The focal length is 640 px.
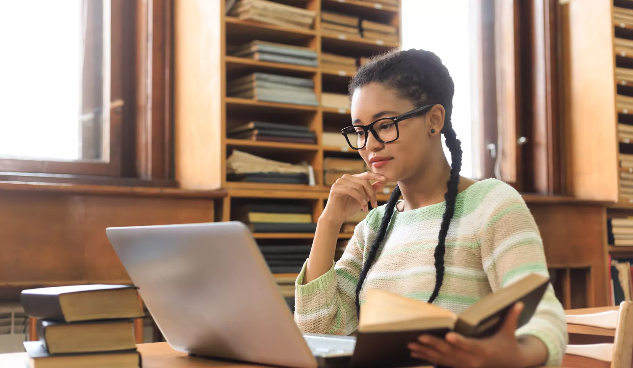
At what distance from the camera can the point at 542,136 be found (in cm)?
402

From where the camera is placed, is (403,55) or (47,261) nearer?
(403,55)

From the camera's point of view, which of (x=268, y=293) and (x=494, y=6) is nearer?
(x=268, y=293)

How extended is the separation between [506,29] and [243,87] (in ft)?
6.70

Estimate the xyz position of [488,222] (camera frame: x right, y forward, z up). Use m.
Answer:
(0.29, 1.08, -0.07)

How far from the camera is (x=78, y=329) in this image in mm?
820

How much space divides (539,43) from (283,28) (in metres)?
1.98

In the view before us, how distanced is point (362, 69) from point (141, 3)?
78.6 inches

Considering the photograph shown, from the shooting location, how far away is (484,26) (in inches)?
161

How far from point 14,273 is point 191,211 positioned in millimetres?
688

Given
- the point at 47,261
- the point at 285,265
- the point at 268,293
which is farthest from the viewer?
the point at 285,265

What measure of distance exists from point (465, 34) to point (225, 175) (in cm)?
214

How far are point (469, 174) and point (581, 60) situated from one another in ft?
3.20

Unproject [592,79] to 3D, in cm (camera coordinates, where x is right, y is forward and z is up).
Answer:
(167, 387, 63)

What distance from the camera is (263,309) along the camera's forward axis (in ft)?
2.50

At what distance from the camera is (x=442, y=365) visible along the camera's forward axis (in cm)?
71

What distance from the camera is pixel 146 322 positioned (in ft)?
8.79

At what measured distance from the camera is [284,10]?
284 centimetres

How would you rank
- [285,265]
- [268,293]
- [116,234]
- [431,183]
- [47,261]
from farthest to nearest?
[285,265]
[47,261]
[431,183]
[116,234]
[268,293]

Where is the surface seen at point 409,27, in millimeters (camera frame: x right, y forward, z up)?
(565, 3881, 955)

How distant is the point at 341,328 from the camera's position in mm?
1259

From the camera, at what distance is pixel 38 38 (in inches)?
110
